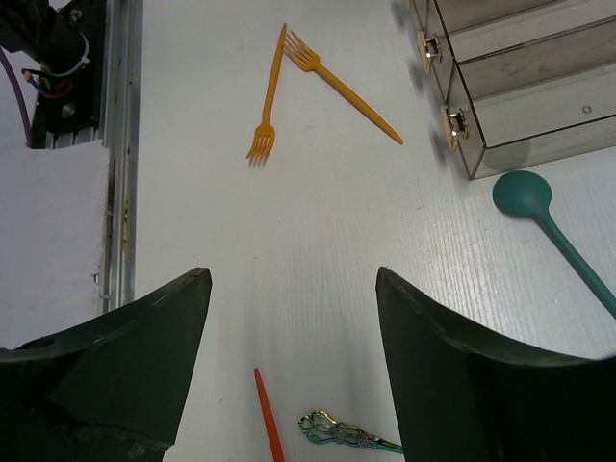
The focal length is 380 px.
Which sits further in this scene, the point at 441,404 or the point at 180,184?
the point at 180,184

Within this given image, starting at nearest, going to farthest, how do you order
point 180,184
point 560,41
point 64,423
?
point 64,423 → point 560,41 → point 180,184

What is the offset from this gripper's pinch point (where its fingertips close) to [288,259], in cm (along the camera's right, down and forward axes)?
(-1.3, 0.5, 20.6)

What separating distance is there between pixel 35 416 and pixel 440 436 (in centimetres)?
7.6

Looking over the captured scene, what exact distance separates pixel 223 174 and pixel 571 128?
0.31 m

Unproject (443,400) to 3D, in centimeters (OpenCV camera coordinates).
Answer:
(2.8, 3.5, 7.9)

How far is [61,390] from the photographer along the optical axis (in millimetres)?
61

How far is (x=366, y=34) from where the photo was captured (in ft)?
1.31

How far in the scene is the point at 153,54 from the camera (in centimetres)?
46.9

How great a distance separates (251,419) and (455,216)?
0.25 m

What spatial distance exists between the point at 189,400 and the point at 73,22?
51.4 centimetres

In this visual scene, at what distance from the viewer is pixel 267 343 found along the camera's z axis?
340mm

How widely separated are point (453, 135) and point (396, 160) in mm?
62

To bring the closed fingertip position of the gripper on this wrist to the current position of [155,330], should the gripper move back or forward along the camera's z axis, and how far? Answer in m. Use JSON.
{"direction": "back", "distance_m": 0.052}

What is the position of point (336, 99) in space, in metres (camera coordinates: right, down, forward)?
(0.029, -0.141, 0.388)

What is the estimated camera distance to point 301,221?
362 mm

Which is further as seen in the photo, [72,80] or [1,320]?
[72,80]

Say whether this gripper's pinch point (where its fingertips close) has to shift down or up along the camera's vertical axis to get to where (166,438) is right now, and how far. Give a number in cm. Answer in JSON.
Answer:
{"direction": "down", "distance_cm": 4.1}

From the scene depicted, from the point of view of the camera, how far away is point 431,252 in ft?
1.07

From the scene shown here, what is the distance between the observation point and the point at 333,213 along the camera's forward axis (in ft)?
1.17

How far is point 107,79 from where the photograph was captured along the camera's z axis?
473 millimetres

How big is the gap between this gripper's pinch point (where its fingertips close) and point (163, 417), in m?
0.07

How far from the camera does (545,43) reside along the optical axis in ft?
0.95

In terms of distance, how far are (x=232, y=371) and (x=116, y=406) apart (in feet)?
0.91

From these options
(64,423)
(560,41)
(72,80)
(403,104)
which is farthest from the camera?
(72,80)

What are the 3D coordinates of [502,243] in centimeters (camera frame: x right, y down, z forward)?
(16.3, 0.6, 31.4)

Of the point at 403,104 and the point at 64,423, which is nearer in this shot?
the point at 64,423
